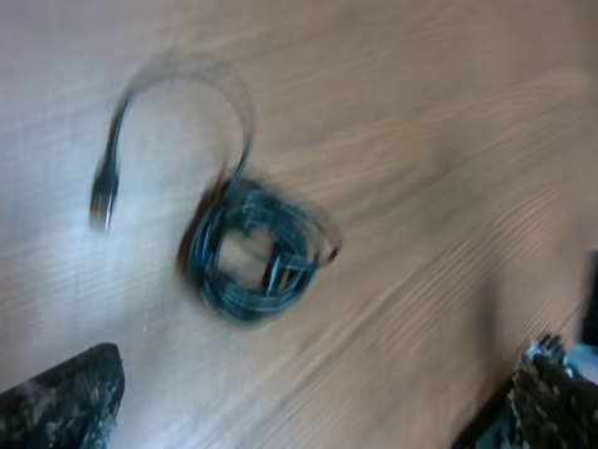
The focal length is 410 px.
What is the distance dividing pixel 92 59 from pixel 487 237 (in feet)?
1.558

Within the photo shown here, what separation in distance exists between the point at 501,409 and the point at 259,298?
0.363 metres

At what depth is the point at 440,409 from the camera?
17.56 inches

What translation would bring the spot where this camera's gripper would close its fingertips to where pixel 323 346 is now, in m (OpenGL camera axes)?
(0.018, -0.078, -0.276)

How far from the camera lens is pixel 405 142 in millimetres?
451

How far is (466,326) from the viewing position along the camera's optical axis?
48.2cm

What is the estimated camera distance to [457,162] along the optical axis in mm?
499

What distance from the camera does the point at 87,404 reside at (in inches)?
3.31

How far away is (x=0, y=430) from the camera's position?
0.063 m

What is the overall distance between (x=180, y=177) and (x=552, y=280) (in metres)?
0.578

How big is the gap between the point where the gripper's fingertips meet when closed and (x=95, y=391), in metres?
0.048

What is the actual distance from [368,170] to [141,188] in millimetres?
222

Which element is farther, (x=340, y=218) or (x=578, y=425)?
(x=340, y=218)

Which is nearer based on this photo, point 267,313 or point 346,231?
point 267,313

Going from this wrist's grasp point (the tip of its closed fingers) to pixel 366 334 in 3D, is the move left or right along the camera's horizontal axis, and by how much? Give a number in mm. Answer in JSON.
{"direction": "right", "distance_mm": 63}

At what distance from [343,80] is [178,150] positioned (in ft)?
0.619

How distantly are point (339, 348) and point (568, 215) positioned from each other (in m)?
0.511

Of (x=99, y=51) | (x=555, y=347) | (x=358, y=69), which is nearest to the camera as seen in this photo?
(x=99, y=51)

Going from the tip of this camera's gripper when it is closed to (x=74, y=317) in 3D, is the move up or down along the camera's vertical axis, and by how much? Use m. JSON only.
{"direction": "down", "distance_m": 0.027}

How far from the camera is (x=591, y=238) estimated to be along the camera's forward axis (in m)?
0.688

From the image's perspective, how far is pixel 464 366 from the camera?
475 millimetres

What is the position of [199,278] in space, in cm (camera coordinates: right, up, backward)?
(-7.5, -4.1, -31.3)

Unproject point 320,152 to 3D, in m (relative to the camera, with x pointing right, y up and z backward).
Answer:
(0.021, 0.068, -0.388)

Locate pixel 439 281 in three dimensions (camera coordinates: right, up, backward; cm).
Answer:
(16.4, -6.6, -46.2)

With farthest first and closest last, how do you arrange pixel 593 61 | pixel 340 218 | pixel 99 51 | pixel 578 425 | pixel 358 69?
pixel 593 61, pixel 358 69, pixel 340 218, pixel 99 51, pixel 578 425

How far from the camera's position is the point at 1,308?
25.3 centimetres
